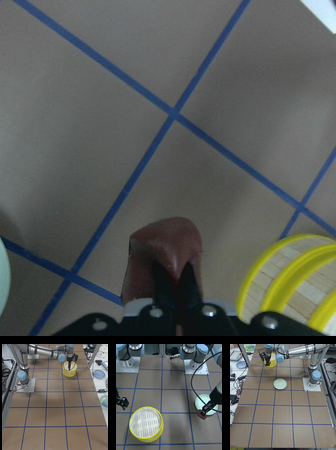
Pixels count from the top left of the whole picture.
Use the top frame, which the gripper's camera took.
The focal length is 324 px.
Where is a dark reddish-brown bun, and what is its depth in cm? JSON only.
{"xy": [162, 253], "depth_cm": 14.5}
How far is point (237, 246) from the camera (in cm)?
47.1
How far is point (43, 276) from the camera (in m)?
0.39
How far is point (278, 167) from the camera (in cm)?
48.5
